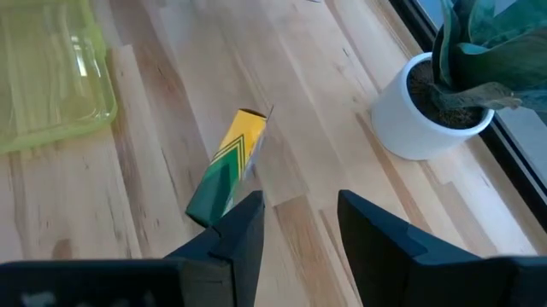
(1) So is the box @ [226, 166] left of the fingers, or right of them?
Solution: Left.
(2) By how much should the gripper move forward to bring its tips level with the box @ [226, 166]?
Solution: 10.5 centimetres.
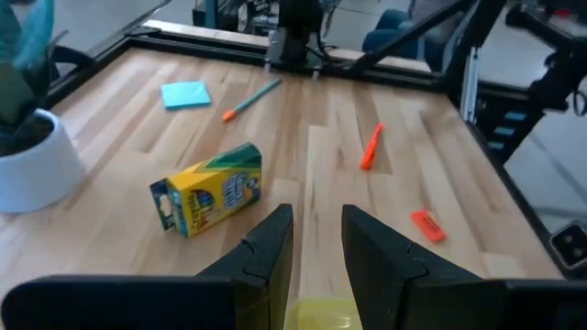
(3) So is the red eraser @ [426, 225] left of the fingers, or right of them?
Solution: Right.
(4) By how much should the gripper move forward to bring its tips level with the red eraser @ [426, 225]?
Solution: 23.9 centimetres.
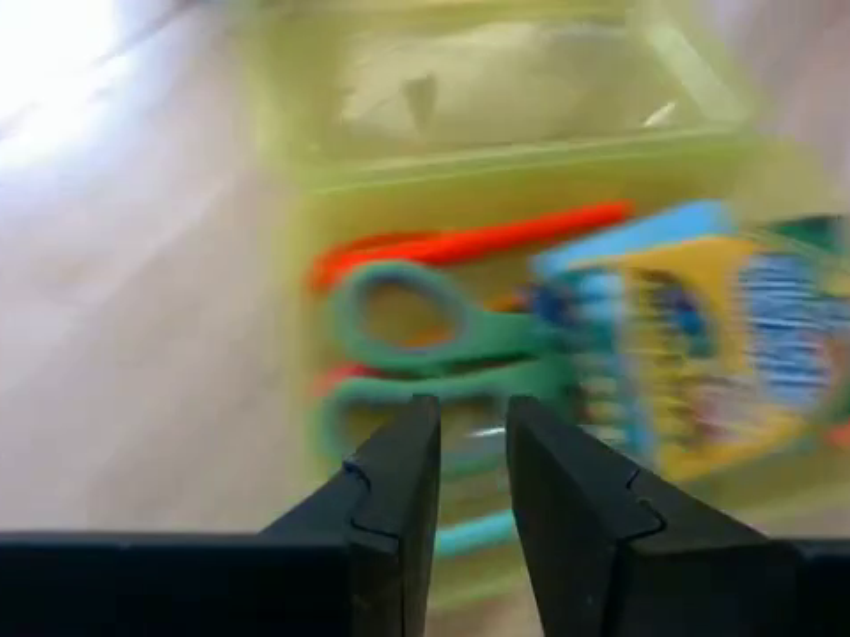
(5) So is the yellow crayon box @ [746, 347] left of the fingers, or right of them?
Solution: Right.
(6) By how much should the gripper move forward to bring its tips level with the yellow crayon box @ [746, 347]?
Solution: 8.8 centimetres.
